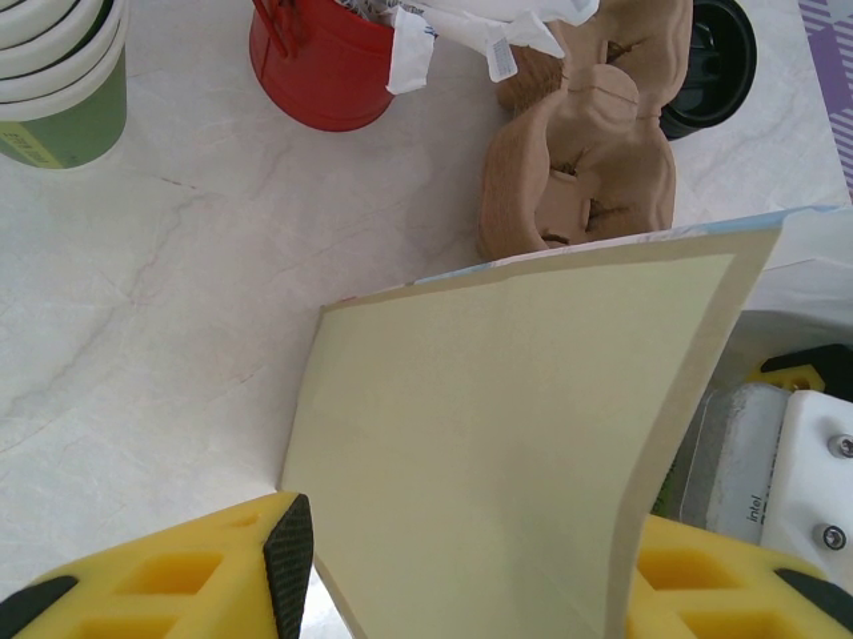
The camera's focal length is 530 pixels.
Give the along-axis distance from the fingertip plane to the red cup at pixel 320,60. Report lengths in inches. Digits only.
8
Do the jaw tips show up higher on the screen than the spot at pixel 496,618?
yes
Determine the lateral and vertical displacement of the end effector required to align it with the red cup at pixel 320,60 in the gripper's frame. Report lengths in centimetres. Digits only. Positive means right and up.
[-5, 8]
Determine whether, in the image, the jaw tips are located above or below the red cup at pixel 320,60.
below
